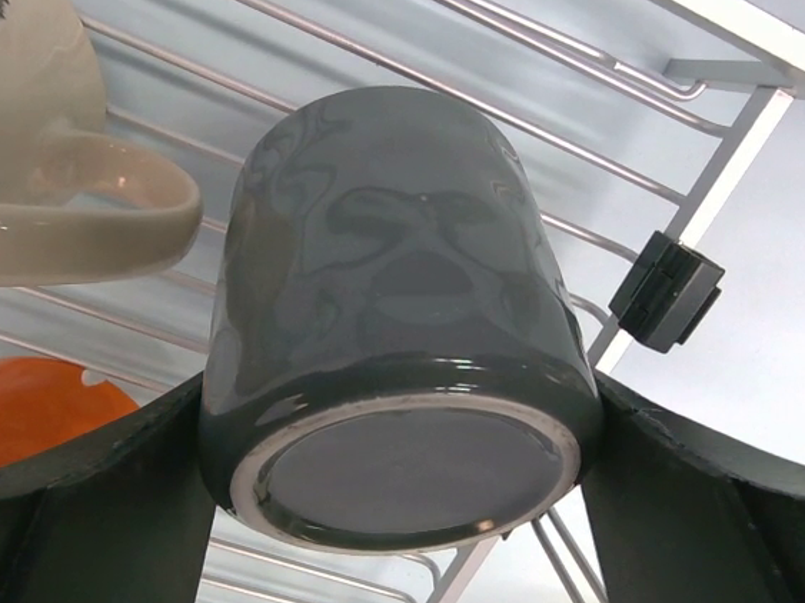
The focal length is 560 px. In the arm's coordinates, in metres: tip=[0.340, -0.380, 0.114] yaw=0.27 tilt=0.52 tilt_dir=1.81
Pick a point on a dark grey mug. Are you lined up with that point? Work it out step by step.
Dark grey mug: at (402, 403)
Where the gripper would land: (402, 377)
Offset right in the picture ≈ -0.001 m
Offset up in the picture ≈ 0.024 m (measured in the arm's xy plane; from this camera angle, the point appears below the landing spot)
Picture right, in the arm's axes = (cos(yaw), sin(yaw)) = (cos(0.27), sin(0.27)) = (0.964, 0.267)
Picture up, in the arm's axes = (-sin(yaw), cos(yaw)) = (-0.267, 0.964)
Move = offset right * picture right + offset up * picture up = -0.001 * (0.964, 0.267) + 0.024 * (-0.267, 0.964) = (-0.007, 0.023) m
Goal = tip + move = (0.340, -0.380) + (-0.007, 0.023) = (0.333, -0.357) m
Distance to move = sqrt((-0.007)^2 + 0.023^2) = 0.024 m
Lined up (within 0.02 m)? 0.024 >= 0.02, so no
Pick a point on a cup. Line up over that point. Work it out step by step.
Cup: at (27, 146)
Where the gripper would land: (402, 377)
Offset right in the picture ≈ -0.096 m
Offset up in the picture ≈ 0.060 m
Picture right, in the arm's axes = (cos(yaw), sin(yaw)) = (cos(0.27), sin(0.27)) = (0.964, 0.267)
Picture up, in the arm's axes = (-sin(yaw), cos(yaw)) = (-0.267, 0.964)
Move = offset right * picture right + offset up * picture up = -0.096 * (0.964, 0.267) + 0.060 * (-0.267, 0.964) = (-0.109, 0.032) m
Goal = tip + move = (0.340, -0.380) + (-0.109, 0.032) = (0.231, -0.348) m
Distance to move = sqrt((-0.109)^2 + 0.032^2) = 0.114 m
Already lined up (within 0.02 m)? 0.114 >= 0.02, so no
